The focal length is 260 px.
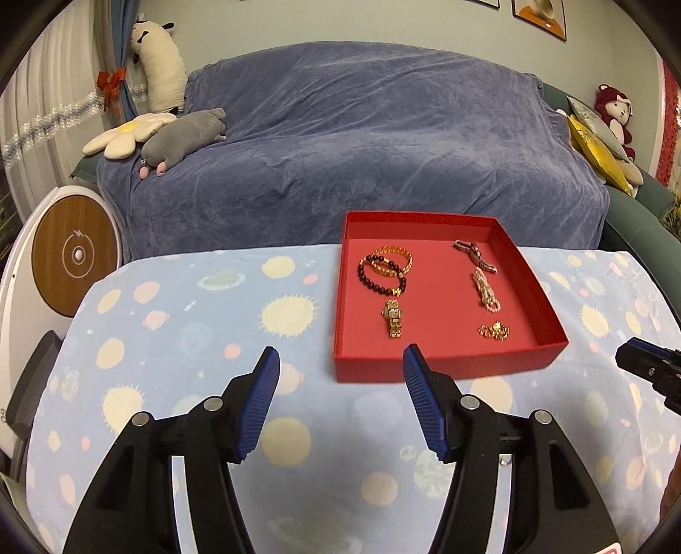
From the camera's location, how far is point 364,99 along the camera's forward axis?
92.4cm

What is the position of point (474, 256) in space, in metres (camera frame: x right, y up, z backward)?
(0.194, 0.044, -0.353)

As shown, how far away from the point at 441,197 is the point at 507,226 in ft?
0.903

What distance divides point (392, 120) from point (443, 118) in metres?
0.238

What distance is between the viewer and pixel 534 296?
26.1 cm

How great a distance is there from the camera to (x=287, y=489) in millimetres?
165

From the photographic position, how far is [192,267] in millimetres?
375

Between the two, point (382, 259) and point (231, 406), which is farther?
point (382, 259)

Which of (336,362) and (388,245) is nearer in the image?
(336,362)

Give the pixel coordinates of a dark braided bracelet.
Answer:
[475, 254]

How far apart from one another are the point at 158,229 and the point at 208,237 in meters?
0.235

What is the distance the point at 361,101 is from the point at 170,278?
3.377 ft

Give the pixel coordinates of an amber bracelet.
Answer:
(394,258)

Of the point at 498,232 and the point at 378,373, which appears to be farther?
the point at 498,232

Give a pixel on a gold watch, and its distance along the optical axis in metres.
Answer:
(394,318), 0.280 metres

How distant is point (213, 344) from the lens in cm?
27.1

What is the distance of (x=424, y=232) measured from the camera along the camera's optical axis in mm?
388

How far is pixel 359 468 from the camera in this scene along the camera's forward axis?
7.05 inches

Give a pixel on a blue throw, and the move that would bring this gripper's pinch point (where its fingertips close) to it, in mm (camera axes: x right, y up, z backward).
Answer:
(349, 141), offset (27, 542, -693)

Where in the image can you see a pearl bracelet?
(486, 292)

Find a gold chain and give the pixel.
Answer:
(495, 330)

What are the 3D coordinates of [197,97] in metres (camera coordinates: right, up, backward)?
(-0.796, 1.041, -1.012)

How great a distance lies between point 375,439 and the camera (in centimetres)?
19.8
